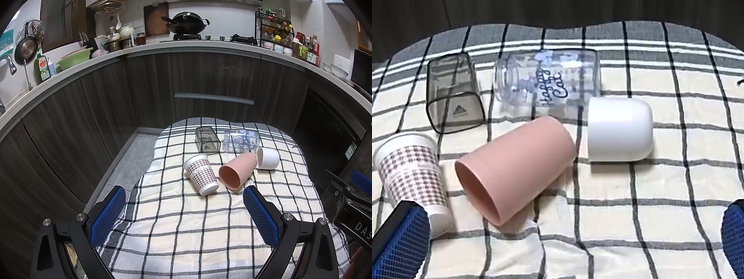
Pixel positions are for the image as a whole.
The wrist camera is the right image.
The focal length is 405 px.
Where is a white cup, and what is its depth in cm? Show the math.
Location: (620, 131)
Opposite edges: (585, 130), (653, 130)
Apparent span = 653 - 585 = 68 px
Real span ≈ 6.6 cm
Depth = focal length * real span / apparent span = 405 * 6.6 / 68 = 39.3 cm
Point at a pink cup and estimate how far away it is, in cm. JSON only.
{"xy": [514, 169], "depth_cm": 35.0}
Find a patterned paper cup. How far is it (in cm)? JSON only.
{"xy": [414, 175], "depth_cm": 35.1}
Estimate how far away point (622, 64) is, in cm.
54.0
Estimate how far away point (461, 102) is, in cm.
50.5
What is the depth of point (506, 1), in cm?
105.2
